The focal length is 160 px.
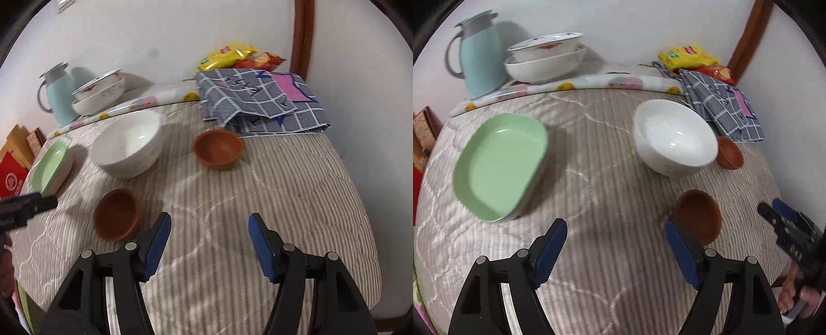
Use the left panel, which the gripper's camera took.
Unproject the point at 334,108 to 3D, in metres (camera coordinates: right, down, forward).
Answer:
(0.360, -0.194, 0.324)

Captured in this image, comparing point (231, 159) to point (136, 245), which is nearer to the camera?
point (136, 245)

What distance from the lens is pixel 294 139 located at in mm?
267

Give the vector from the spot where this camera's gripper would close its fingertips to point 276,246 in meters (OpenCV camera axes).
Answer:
(0.035, 0.002, -0.054)

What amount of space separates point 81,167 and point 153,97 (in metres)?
0.23

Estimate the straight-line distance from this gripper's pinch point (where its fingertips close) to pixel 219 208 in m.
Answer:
0.07

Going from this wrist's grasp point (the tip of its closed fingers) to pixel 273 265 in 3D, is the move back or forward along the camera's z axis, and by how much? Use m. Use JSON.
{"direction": "back", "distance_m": 0.063}

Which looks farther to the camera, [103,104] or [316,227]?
[103,104]

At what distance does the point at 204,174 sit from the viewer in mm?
226

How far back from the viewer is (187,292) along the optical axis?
0.447 feet

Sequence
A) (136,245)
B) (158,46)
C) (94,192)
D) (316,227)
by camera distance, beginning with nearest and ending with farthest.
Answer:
(136,245) → (316,227) → (94,192) → (158,46)

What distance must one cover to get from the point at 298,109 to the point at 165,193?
0.975ft

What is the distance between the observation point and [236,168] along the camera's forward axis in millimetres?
231

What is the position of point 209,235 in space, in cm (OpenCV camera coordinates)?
(0.0, 6.9, 17.5)

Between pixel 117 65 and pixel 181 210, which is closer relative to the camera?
pixel 181 210

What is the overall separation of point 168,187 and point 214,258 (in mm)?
113

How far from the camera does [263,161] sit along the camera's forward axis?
236 mm

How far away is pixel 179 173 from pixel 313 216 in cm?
20.0

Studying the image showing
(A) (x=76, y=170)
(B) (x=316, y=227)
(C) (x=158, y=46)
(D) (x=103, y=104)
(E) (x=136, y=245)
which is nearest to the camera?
(E) (x=136, y=245)

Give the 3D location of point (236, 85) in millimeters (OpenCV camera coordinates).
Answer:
(55, -189, 291)

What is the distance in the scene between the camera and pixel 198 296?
5.24 inches

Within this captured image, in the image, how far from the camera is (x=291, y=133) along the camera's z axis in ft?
0.89

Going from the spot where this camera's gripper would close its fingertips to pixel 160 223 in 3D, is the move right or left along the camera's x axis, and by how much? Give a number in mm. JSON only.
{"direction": "left", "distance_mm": 34}

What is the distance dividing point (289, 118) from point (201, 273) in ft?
0.99

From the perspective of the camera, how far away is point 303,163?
23.3cm

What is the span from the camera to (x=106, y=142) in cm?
22.1

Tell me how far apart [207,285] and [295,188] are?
173mm
